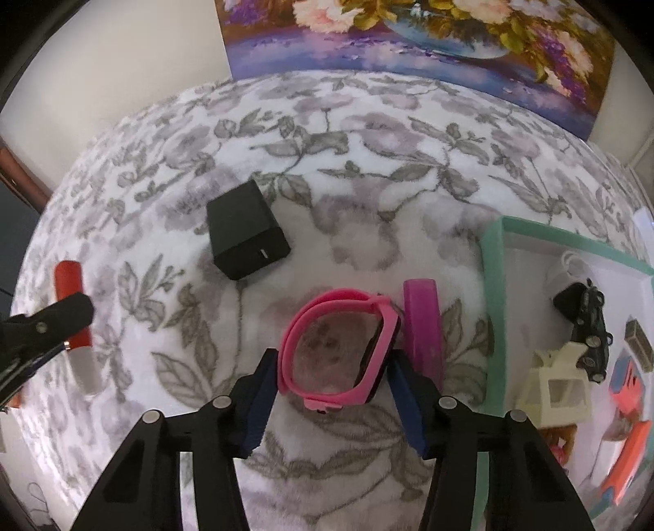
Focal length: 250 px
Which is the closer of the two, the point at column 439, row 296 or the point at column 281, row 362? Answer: the point at column 281, row 362
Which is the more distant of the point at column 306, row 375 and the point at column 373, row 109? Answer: the point at column 373, row 109
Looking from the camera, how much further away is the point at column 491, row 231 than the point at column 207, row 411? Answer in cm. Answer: 5.6 centimeters
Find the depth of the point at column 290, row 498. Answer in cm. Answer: 10.5 centimeters
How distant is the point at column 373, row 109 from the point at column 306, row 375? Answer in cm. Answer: 24.4 centimeters
